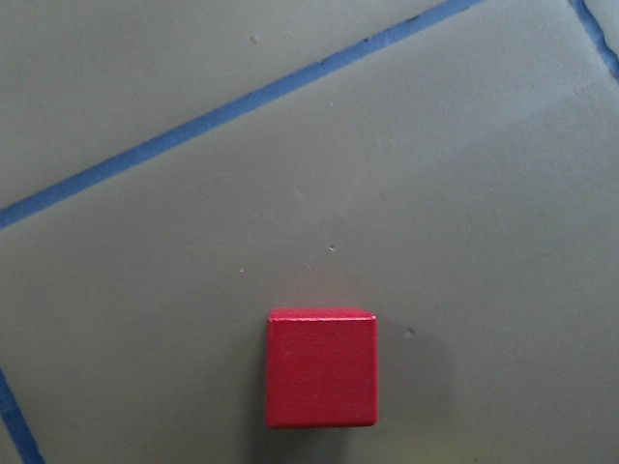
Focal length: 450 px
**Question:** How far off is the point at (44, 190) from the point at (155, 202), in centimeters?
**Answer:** approximately 6.0 cm

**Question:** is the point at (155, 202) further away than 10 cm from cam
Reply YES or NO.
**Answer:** YES

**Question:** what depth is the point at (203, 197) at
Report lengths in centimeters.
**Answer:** approximately 25.2 cm

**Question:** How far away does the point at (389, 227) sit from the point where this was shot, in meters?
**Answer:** approximately 0.259 m

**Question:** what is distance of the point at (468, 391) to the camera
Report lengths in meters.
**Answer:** approximately 0.254 m

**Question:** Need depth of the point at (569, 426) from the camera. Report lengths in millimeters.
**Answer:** approximately 257 mm

